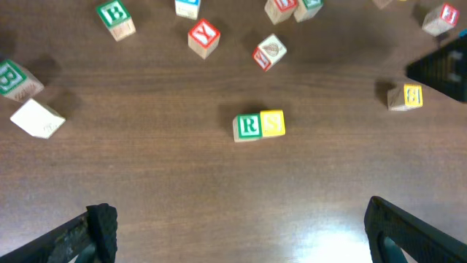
Depth of the green-faced cube at (112, 12) from the viewer? -> 28.3 cm.
Depth of the red-and-white cube at (205, 33) from the viewer? -> 30.0 cm.
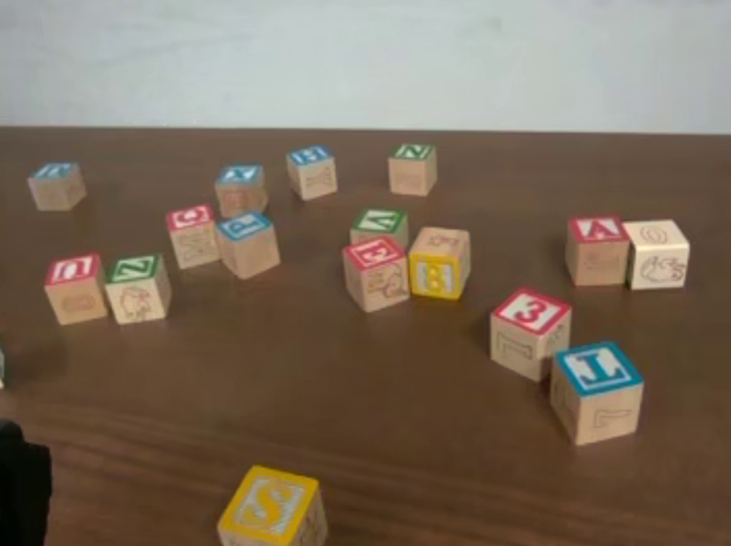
Depth of the red-and-white cube at (531, 319) from the viewer? -> 33.6 cm.
Depth of the green-faced cube at (135, 282) from the viewer? -> 40.5 cm.
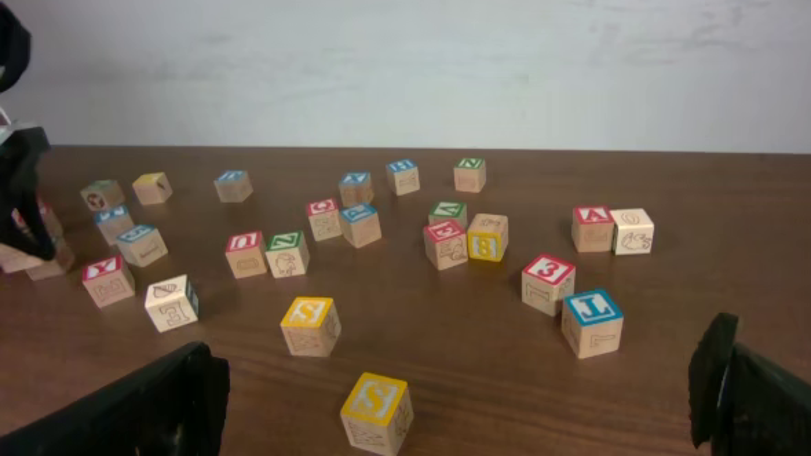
Depth of the red-and-white cube at (548, 274) from the viewer? -> 33.6 cm.
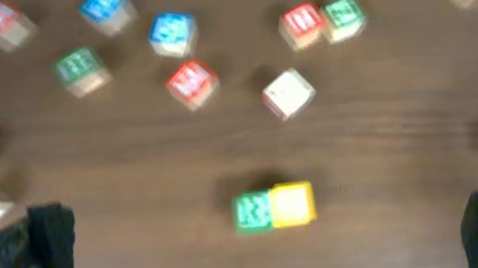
Depth of the leaf-picture cube at (171, 38) from the viewer? -> 36.1 cm.
